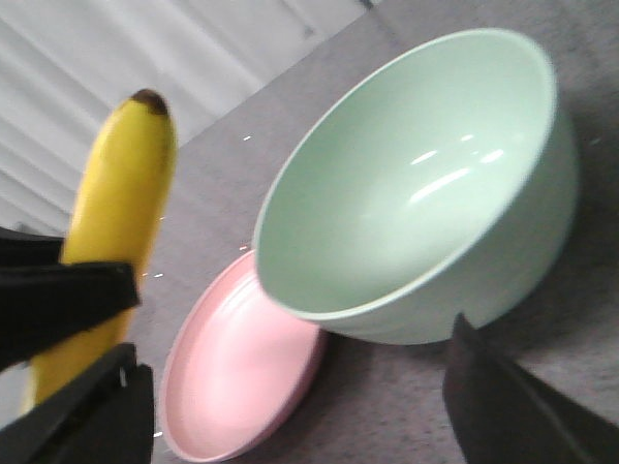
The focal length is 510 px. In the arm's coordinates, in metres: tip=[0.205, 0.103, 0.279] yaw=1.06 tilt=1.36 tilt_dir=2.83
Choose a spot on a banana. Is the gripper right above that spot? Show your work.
Banana: at (126, 181)
Spot straight below the gripper: below the picture
Error right in the picture ≈ -0.057 m
Error up in the picture ≈ 0.107 m
Picture right, in the arm's axes = (cos(yaw), sin(yaw)) = (cos(1.06), sin(1.06)) = (0.489, 0.872)
Picture up, in the arm's axes = (-sin(yaw), cos(yaw)) = (-0.872, 0.489)
Move = error right × picture right + error up × picture up = -0.057 × (0.489, 0.872) + 0.107 × (-0.872, 0.489) = (-0.121, 0.003) m
Goal = tip + move = (0.205, 0.103) + (-0.121, 0.003) = (0.084, 0.106) m
Distance to move = √((-0.121)² + 0.003²) = 0.121 m
Lined up (within 0.02 m)? 0.121 ≥ 0.02, so no
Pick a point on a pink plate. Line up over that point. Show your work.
Pink plate: at (243, 361)
Spot straight below the gripper: below the picture
Error right in the picture ≈ -0.206 m
Error up in the picture ≈ 0.211 m
Picture right, in the arm's axes = (cos(yaw), sin(yaw)) = (cos(1.06), sin(1.06)) = (0.489, 0.872)
Picture up, in the arm's axes = (-sin(yaw), cos(yaw)) = (-0.872, 0.489)
Move = error right × picture right + error up × picture up = -0.206 × (0.489, 0.872) + 0.211 × (-0.872, 0.489) = (-0.285, -0.076) m
Goal = tip + move = (0.205, 0.103) + (-0.285, -0.076) = (-0.080, 0.027) m
Distance to move = √((-0.285)² + (-0.076)²) = 0.295 m
Lined up to begin with (within 0.02 m)? 0.295 ≥ 0.02, so no
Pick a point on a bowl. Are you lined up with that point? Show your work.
Bowl: at (420, 209)
Spot straight below the gripper: below the picture
Error right in the picture ≈ -0.009 m
Error up in the picture ≈ 0.230 m
Picture right, in the arm's axes = (cos(yaw), sin(yaw)) = (cos(1.06), sin(1.06)) = (0.489, 0.872)
Picture up, in the arm's axes = (-sin(yaw), cos(yaw)) = (-0.872, 0.489)
Move = error right × picture right + error up × picture up = -0.009 × (0.489, 0.872) + 0.230 × (-0.872, 0.489) = (-0.205, 0.105) m
Goal = tip + move = (0.205, 0.103) + (-0.205, 0.105) = (0.000, 0.208) m
Distance to move = √((-0.205)² + 0.105²) = 0.230 m
Lined up (within 0.02 m)? 0.230 ≥ 0.02, so no
